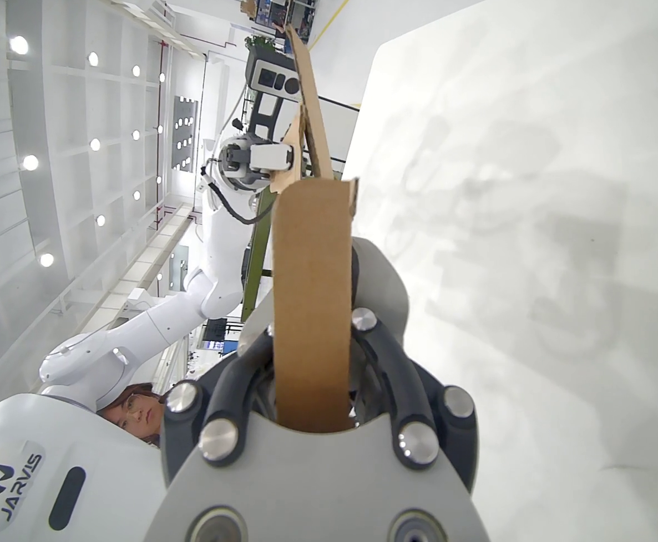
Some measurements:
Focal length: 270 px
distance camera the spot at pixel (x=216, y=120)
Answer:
Roughly 5.879 meters.
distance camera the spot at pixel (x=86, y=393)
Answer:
Roughly 0.446 meters.
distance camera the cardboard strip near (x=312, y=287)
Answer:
Roughly 0.078 meters.
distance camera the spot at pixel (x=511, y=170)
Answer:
Roughly 0.223 meters.
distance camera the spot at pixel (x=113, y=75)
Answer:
Roughly 4.443 meters.
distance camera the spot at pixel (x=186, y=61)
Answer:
Roughly 5.445 meters.
